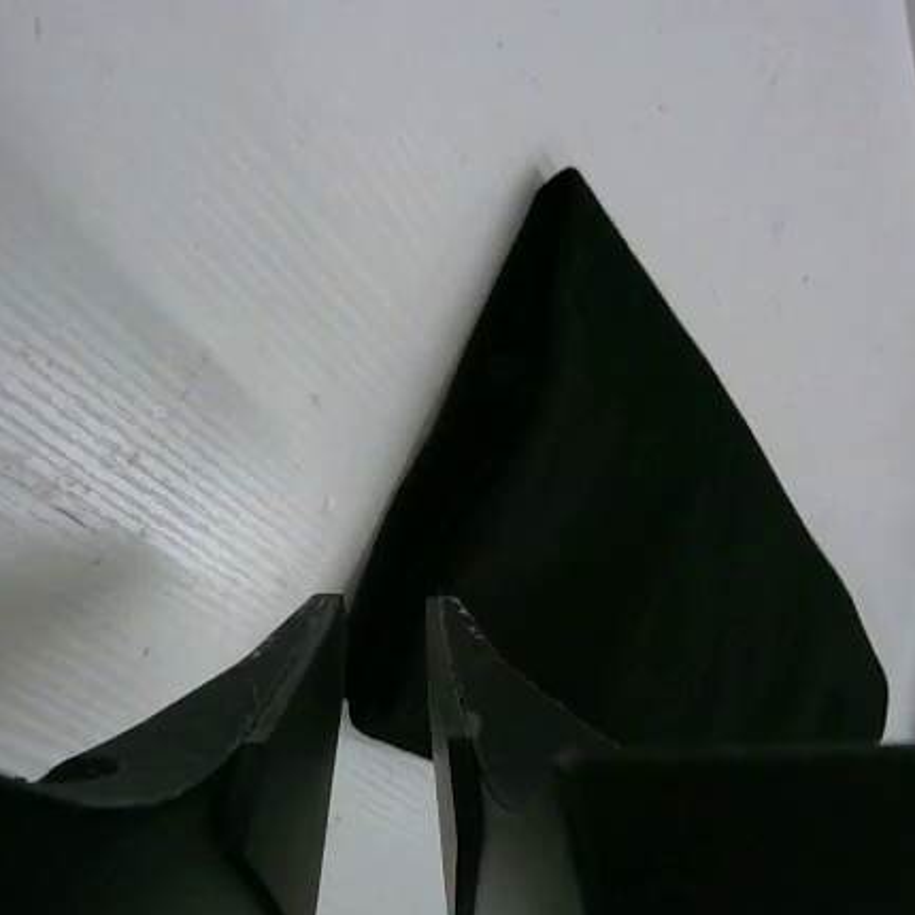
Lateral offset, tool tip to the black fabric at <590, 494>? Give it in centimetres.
6.1 centimeters to the right
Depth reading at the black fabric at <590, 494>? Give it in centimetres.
25.7 centimeters
